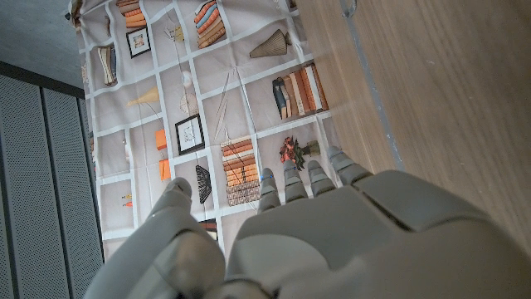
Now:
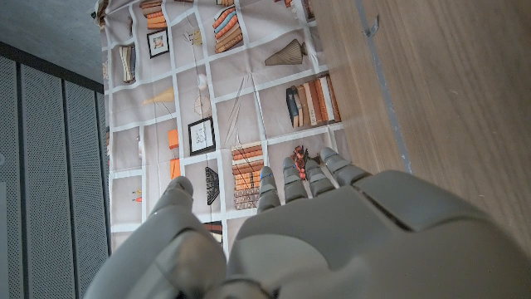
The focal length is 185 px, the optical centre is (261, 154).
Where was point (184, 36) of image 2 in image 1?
[165, 33]
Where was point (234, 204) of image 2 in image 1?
[227, 201]
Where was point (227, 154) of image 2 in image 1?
[217, 150]
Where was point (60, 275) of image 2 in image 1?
[53, 289]
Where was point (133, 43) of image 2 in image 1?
[112, 44]
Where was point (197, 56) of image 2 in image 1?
[180, 53]
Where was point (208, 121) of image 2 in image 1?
[196, 119]
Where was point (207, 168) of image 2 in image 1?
[198, 166]
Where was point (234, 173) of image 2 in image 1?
[225, 169]
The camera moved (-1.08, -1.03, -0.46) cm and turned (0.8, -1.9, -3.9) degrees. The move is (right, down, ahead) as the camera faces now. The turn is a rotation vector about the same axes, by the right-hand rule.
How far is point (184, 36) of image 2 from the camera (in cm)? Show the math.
In image 1: (165, 33)
Lens distortion: small, but non-square pixels can throw off triangulation
Depth by eye ≈ 70.8 cm
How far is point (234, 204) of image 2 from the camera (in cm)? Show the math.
In image 1: (227, 201)
Lens distortion: small
With the camera's turn undone = (227, 201) rotated by (-0.8, 1.9, 3.9) degrees = (230, 201)
Disparity in x = 230 - 234 = -4 px, too small to triangulate
Depth by eye ≈ 57.0 cm
